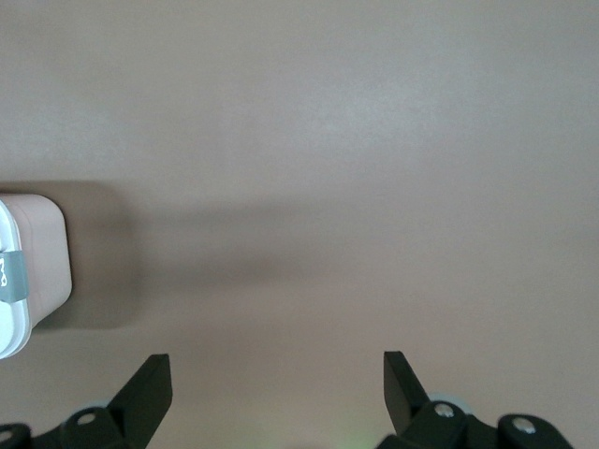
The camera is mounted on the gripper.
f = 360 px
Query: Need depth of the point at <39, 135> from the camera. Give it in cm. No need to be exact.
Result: 58 cm
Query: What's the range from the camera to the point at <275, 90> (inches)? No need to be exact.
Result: 22 in
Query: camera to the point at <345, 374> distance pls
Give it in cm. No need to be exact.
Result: 64 cm
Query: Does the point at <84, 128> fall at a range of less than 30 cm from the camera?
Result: nope
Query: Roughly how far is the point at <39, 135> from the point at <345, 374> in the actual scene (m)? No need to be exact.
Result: 0.65 m
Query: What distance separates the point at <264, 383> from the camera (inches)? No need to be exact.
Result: 26 in
